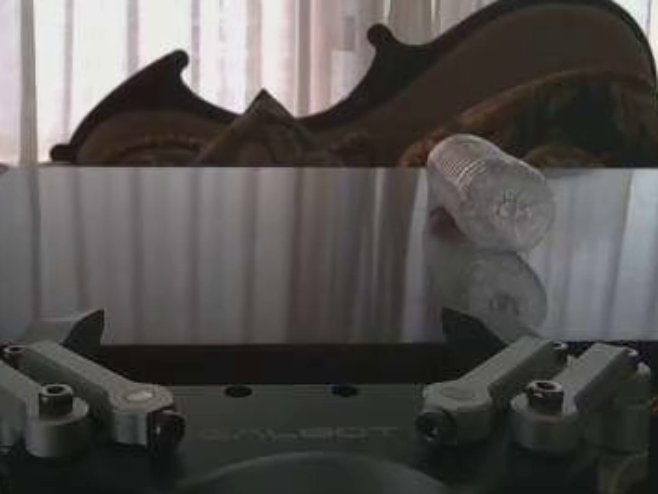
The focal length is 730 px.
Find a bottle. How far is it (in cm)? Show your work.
Location: (497, 195)
Edge pixels: (464, 233), (509, 156)
Size in pixels = √((509 - 464)² + (233 - 156)²) = 89 px
Actual size ≈ 5.8 cm
Depth = focal length · actual size / size in pixels = 730 · 5.8 / 89 = 47.6 cm
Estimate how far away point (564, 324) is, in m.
0.344
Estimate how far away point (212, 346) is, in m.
0.311
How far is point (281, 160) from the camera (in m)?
1.661
